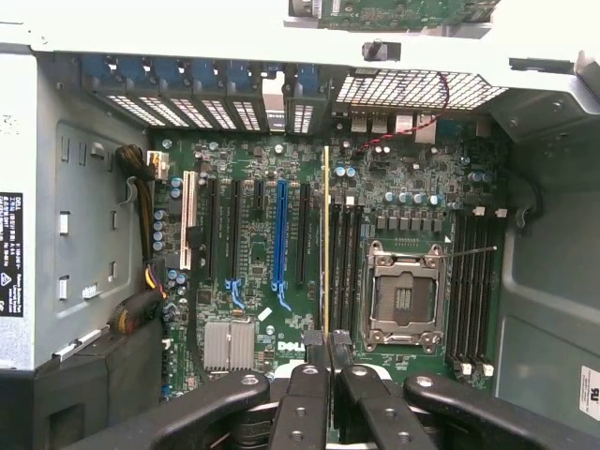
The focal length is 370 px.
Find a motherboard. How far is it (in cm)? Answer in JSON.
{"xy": [247, 203], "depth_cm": 33.5}
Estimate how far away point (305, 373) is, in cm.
10.9
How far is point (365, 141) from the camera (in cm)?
33.4
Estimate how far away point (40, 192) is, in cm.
19.2
